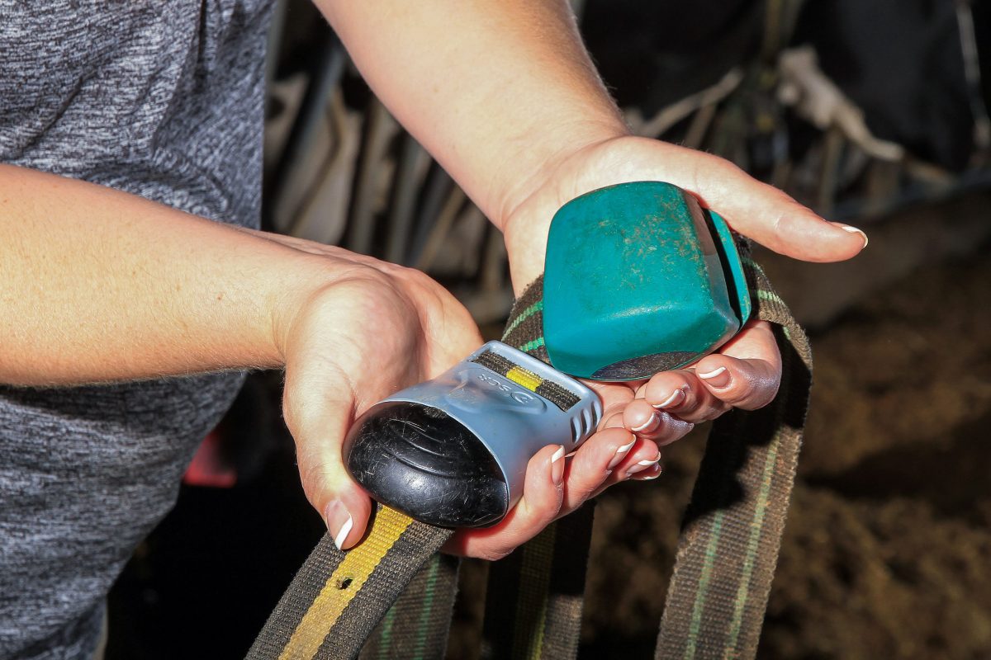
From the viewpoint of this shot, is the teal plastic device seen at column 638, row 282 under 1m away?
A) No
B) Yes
B
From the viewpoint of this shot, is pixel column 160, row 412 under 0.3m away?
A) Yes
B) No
B
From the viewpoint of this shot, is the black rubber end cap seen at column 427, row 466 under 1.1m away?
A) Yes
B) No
A
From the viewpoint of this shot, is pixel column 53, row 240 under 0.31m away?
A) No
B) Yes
A
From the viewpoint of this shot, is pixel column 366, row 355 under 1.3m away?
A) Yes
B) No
A
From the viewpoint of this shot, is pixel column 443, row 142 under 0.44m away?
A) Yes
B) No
B
